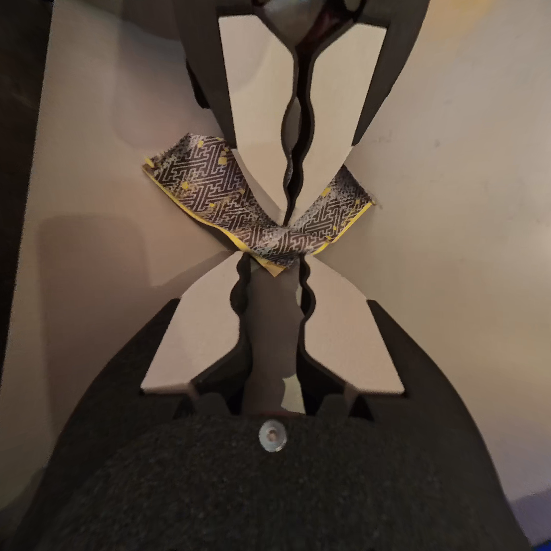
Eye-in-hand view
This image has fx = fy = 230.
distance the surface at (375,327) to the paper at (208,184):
0.127 m.
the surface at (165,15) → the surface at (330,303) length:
0.220 m.
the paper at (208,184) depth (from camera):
0.147 m.
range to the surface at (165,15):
0.156 m.
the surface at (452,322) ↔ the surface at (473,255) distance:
0.060 m.
